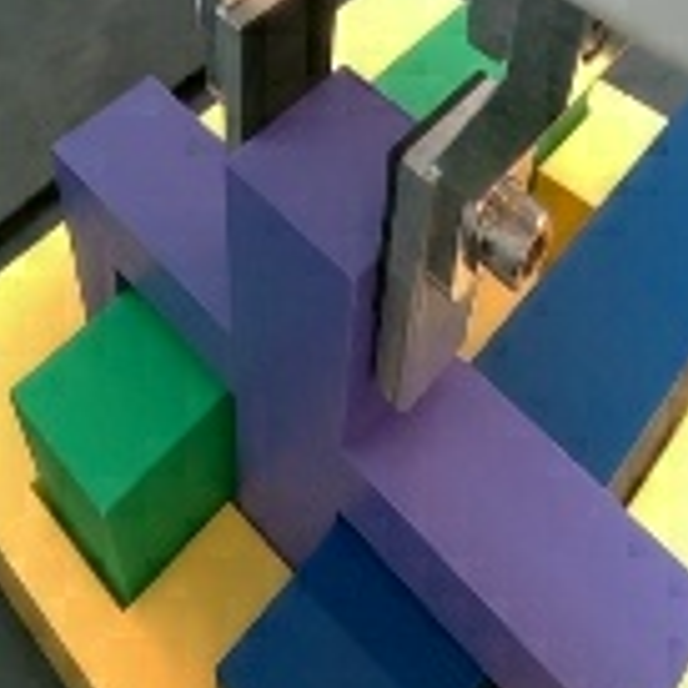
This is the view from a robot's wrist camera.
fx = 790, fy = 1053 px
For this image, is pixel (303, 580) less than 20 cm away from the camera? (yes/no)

yes

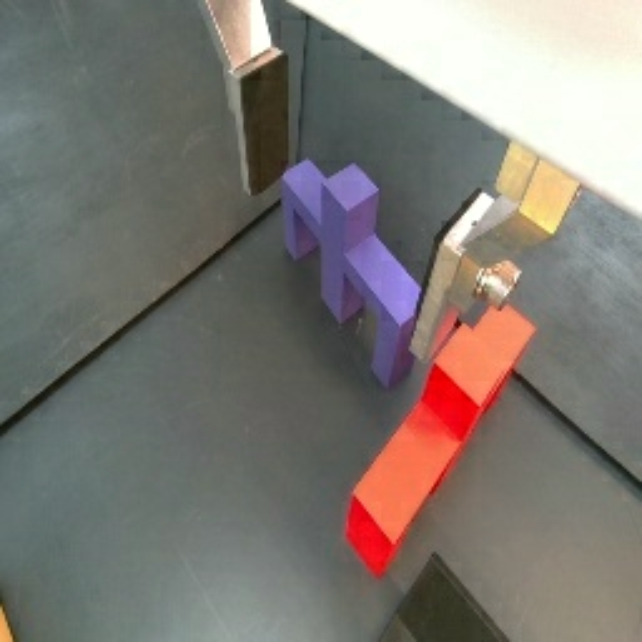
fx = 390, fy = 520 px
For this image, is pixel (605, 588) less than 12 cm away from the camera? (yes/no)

no

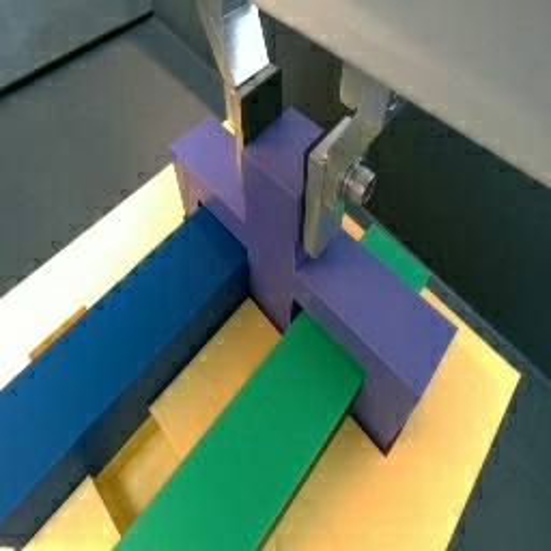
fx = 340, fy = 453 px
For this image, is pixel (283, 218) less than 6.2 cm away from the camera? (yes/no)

no

